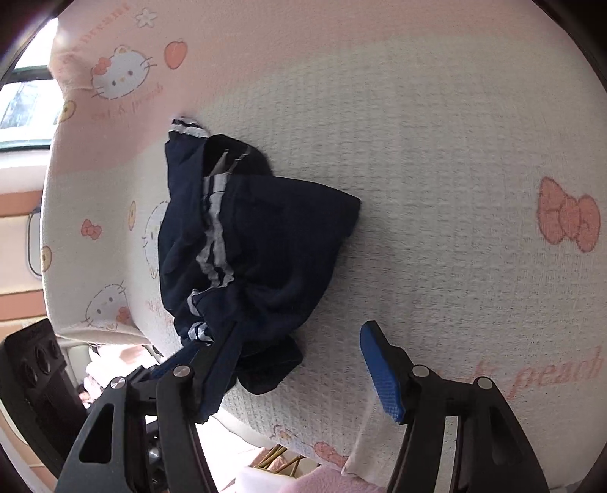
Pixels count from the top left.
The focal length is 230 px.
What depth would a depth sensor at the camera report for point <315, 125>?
0.131 meters
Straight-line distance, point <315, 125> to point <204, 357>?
0.142 meters
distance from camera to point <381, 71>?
0.101 meters
